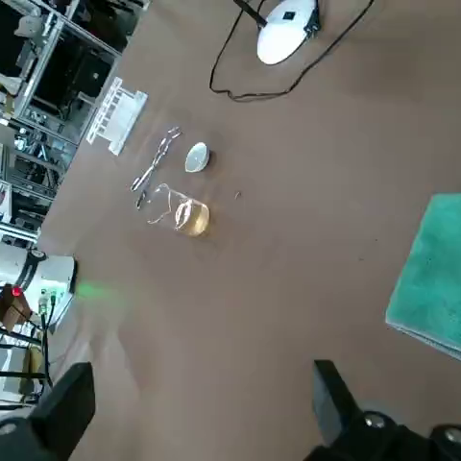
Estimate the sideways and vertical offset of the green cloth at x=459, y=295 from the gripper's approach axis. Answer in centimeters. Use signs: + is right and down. (22.4, 2.6)
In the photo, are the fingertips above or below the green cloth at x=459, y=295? below
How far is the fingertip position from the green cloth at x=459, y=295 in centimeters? 29.3
